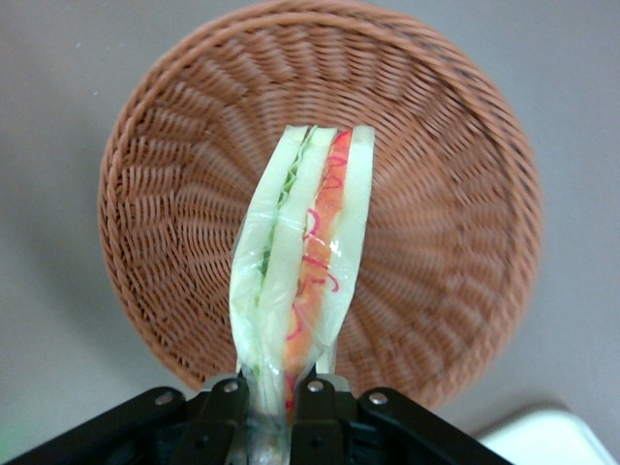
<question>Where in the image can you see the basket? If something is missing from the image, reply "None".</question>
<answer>column 173, row 193</answer>
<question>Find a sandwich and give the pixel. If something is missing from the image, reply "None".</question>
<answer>column 302, row 261</answer>
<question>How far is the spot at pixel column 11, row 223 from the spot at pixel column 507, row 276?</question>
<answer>0.410 m.</answer>
